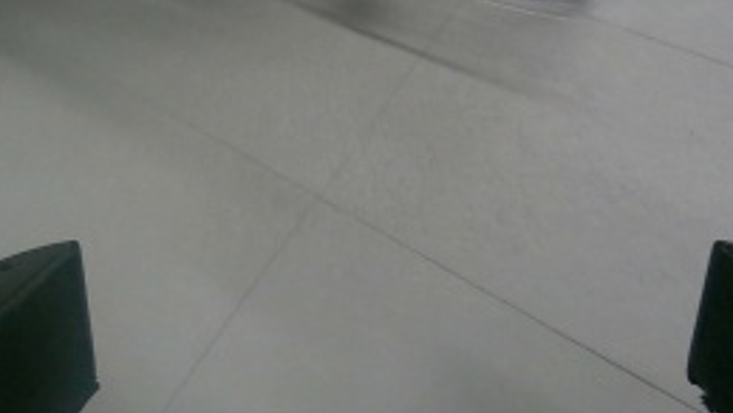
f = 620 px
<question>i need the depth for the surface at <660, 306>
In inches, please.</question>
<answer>6.1 inches</answer>
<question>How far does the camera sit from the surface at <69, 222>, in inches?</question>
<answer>7.6 inches</answer>
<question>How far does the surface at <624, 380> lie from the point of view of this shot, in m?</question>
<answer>0.150 metres</answer>
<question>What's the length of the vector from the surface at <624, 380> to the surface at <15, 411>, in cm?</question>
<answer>13.3 centimetres</answer>
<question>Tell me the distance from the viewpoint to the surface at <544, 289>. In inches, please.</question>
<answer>6.4 inches</answer>
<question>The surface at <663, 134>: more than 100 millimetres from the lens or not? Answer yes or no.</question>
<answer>Yes</answer>
